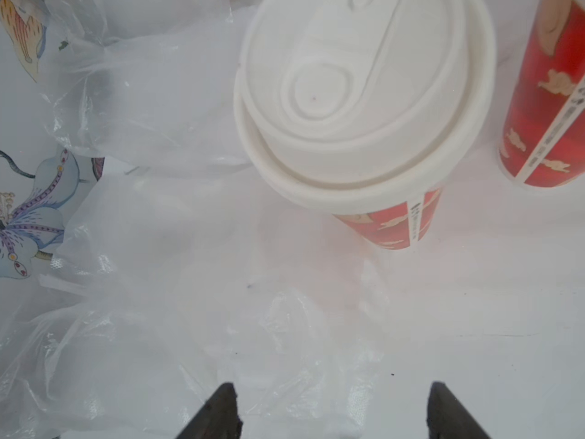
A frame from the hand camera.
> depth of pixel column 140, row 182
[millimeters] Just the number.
374
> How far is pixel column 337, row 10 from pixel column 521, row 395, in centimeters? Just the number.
23.8
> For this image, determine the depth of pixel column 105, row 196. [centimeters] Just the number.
39.4
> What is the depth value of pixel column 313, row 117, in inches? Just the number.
3.6
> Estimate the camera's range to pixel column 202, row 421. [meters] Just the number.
0.080
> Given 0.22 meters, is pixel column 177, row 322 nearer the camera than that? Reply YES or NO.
NO
